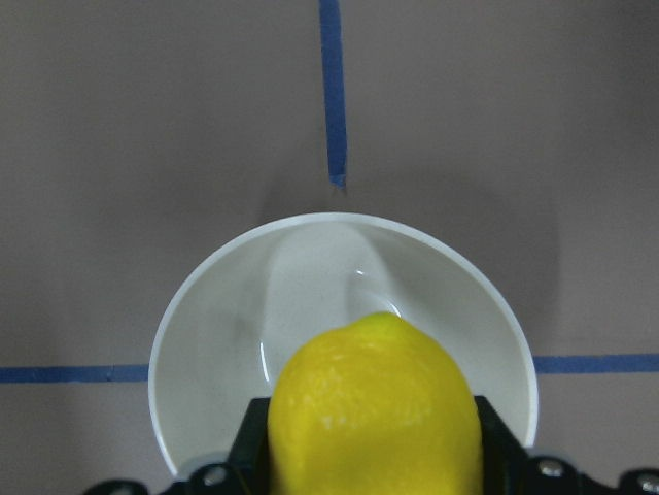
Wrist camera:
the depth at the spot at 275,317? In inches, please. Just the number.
9.7
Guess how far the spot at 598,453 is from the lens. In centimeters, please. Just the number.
25.1
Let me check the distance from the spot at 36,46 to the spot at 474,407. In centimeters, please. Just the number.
26.5
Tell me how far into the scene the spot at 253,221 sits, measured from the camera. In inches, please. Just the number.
9.8
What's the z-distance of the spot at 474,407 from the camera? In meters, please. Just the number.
0.136
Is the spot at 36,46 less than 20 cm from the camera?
No
